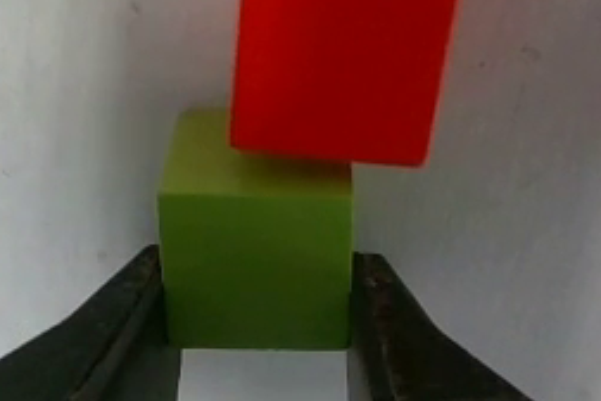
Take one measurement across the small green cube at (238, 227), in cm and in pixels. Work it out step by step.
Actual span ≈ 2.5 cm
Edge pixels: (160, 227), (352, 227)
Span in pixels = 352 − 160 = 192 px
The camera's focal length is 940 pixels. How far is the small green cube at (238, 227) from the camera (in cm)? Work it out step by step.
Depth = focal length × actual span / span in pixels = 940 × 2.5 / 192 = 12.2 cm
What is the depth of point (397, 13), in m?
0.105
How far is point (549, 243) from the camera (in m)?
0.148
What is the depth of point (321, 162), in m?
0.123
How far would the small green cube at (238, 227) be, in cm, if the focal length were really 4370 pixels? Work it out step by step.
Depth = focal length × actual span / span in pixels = 4370 × 2.5 / 192 = 56.9 cm
